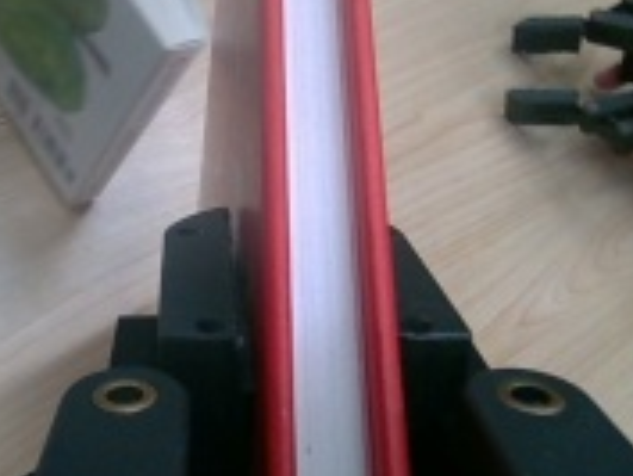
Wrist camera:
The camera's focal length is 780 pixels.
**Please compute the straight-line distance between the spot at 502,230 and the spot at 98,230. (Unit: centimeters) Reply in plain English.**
They're about 23.8 cm apart.

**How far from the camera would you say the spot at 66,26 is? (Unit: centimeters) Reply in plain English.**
About 26.1 cm from the camera.

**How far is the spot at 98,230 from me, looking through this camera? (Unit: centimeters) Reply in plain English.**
Somewhere near 34.0 cm.

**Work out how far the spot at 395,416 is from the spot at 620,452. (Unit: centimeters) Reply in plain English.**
I'd say 1.9 cm.

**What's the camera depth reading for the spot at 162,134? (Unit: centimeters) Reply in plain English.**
Around 37.4 cm.

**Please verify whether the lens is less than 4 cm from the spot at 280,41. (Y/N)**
N

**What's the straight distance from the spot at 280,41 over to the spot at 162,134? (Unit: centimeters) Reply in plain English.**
Close to 29.3 cm.

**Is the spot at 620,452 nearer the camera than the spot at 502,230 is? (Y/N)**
Y

